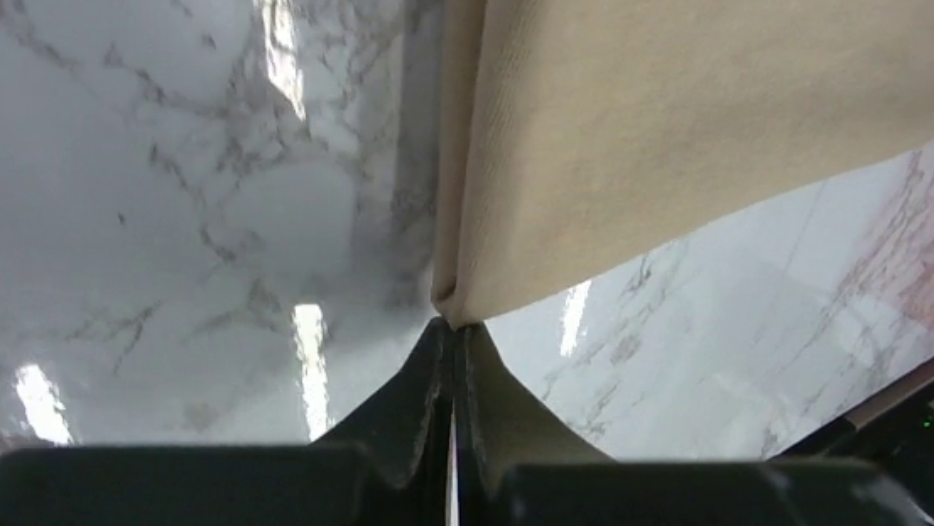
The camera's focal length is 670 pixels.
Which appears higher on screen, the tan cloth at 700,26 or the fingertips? The tan cloth at 700,26.
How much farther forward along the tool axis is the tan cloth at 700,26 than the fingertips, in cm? Approximately 3.9 centimetres.
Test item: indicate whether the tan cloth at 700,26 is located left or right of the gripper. Right.
